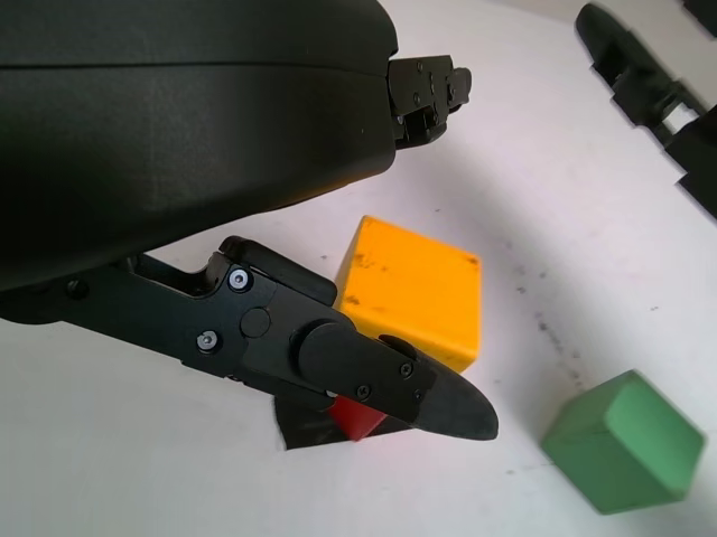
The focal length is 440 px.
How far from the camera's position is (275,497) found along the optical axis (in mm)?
178

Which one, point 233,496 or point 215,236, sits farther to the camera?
point 215,236

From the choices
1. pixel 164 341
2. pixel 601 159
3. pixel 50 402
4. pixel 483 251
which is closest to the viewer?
pixel 164 341

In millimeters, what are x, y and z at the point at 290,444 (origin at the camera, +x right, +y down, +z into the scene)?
(-29, 78, 189)

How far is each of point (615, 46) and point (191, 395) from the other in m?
0.23

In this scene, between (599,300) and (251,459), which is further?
(599,300)

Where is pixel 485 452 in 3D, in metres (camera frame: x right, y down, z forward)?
(0.062, 0.091, 0.212)

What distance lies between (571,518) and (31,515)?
0.23 metres

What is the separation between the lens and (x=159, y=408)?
7.06 inches

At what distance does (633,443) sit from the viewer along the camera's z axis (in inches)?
7.22

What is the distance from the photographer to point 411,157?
0.28 meters

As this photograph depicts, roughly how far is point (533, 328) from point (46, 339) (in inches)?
9.41

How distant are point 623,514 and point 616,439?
6.8 centimetres

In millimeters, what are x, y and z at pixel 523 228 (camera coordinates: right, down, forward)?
(106, -23, 280)

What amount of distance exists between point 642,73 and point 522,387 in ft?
0.51

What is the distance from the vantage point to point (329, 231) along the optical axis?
0.781ft

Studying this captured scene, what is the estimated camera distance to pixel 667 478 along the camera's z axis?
7.06 inches

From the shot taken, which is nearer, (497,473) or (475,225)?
(497,473)

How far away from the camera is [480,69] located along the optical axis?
12.81 inches

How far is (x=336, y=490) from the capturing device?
18.6cm

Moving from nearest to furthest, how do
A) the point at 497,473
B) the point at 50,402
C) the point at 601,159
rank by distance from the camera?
the point at 50,402
the point at 497,473
the point at 601,159

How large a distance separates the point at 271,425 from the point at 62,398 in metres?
0.08

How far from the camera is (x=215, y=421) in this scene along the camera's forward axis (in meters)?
0.18
